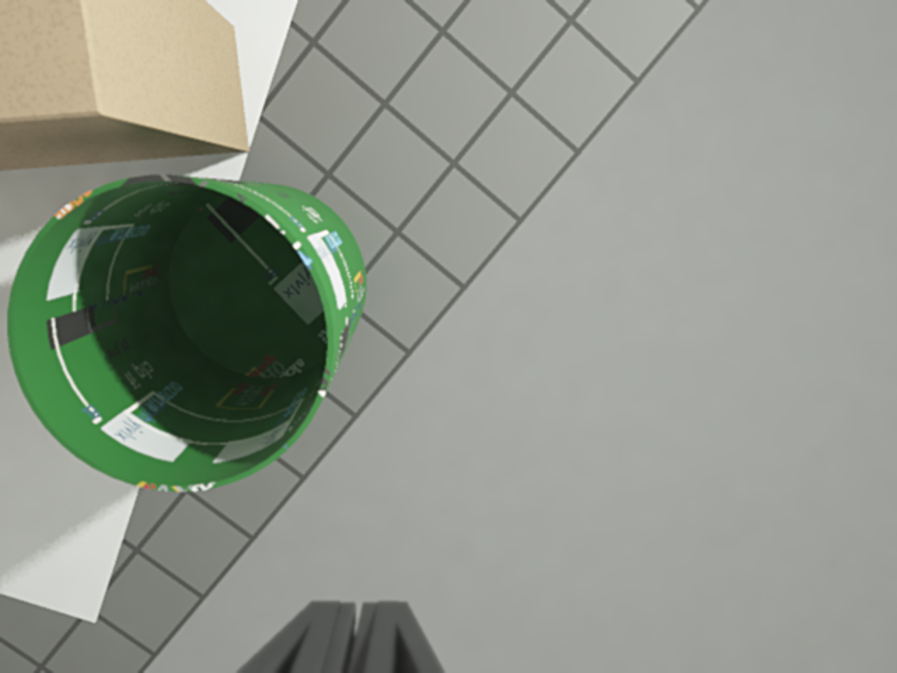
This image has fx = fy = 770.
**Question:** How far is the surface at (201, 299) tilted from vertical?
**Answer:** 90 deg

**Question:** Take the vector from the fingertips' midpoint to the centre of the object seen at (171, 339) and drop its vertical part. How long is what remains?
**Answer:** 5.9 cm

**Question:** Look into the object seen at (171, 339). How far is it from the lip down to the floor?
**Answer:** 11.9 cm

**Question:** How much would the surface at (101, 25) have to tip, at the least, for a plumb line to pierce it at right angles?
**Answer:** 90 deg

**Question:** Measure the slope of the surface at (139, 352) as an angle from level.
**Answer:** 90 deg

